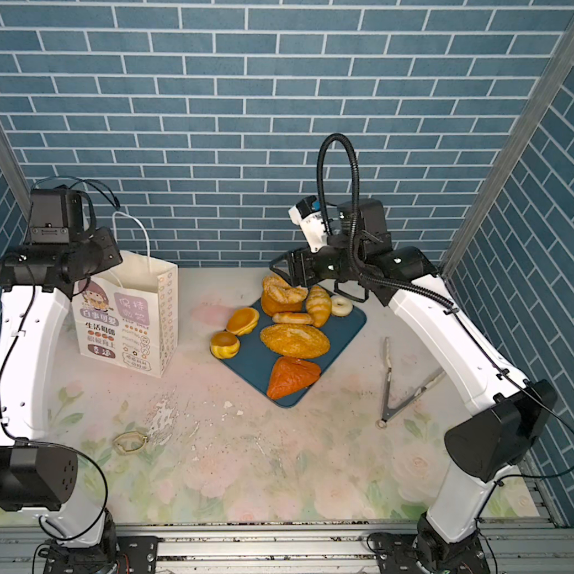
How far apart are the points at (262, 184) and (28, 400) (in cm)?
80.5
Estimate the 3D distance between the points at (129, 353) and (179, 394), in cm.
15.5
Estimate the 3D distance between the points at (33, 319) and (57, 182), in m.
0.721
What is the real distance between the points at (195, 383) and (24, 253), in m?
0.582
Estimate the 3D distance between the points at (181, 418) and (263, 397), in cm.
19.9
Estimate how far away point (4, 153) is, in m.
0.965
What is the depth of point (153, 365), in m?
0.960
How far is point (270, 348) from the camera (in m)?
1.036
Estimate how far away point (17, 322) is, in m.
0.462
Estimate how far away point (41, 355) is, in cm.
46.0
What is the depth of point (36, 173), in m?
1.041
